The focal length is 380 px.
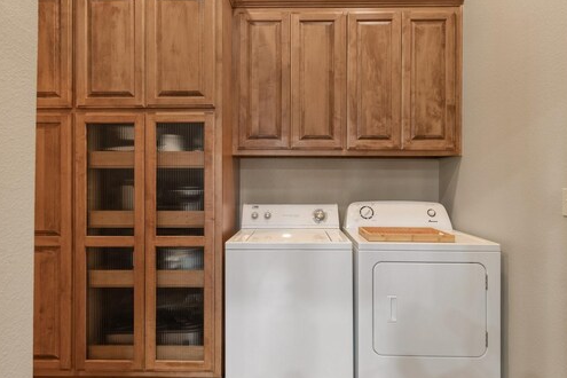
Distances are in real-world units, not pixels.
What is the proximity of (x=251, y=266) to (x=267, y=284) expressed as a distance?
0.13m

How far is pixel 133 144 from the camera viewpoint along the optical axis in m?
2.26

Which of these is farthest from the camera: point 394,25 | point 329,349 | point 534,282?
point 394,25

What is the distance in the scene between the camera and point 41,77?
2221mm

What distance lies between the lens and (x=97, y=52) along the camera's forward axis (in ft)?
7.31

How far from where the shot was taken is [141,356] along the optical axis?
2236mm

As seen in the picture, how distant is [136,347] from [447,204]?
220 cm

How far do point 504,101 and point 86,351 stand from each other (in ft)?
8.77

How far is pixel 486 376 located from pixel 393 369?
463 millimetres

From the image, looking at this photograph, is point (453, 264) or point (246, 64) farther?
point (246, 64)

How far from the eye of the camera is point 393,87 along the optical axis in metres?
2.50

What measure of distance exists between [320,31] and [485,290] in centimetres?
182

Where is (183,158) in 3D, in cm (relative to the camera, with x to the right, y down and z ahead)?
(-58, -18, 225)

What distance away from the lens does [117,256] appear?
89.4 inches

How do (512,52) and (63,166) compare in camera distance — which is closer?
(512,52)

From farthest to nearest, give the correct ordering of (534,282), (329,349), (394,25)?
(394,25), (329,349), (534,282)

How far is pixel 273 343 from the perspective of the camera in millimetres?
2027

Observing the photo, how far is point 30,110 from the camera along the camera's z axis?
2.64ft

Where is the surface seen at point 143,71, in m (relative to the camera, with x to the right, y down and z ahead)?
(-0.81, -0.68, 2.21)

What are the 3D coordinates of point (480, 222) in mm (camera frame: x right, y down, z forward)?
(1136, 193, 2209)

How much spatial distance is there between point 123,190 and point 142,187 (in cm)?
13

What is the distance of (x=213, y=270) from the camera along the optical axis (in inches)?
86.9
